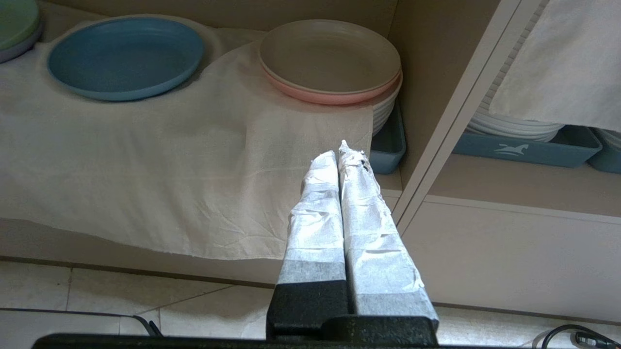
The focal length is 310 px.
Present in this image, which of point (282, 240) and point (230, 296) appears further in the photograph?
point (230, 296)

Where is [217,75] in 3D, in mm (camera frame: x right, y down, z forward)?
(-129, -137, 426)

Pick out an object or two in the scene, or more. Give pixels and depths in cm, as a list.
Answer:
- vertical divider (450, 120): 33.0 cm
- plate (125, 57): 45.6 cm

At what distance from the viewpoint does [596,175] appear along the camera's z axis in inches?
18.56

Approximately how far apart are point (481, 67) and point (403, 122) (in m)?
0.166

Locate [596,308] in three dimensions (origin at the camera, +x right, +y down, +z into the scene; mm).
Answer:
(628, 293, 683)

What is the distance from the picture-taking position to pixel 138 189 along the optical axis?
425 mm

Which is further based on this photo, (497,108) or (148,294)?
(148,294)

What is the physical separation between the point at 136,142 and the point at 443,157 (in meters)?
0.378

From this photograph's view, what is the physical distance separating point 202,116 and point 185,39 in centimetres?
16.4

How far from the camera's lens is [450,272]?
595mm

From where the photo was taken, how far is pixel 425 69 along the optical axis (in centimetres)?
38.3

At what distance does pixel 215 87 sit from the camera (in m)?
0.417

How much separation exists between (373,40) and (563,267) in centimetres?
51.3

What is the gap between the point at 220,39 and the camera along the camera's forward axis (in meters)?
0.490

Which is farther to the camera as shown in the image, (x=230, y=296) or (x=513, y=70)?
(x=230, y=296)

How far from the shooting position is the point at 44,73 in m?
0.407

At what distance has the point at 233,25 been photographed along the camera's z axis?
61.1cm
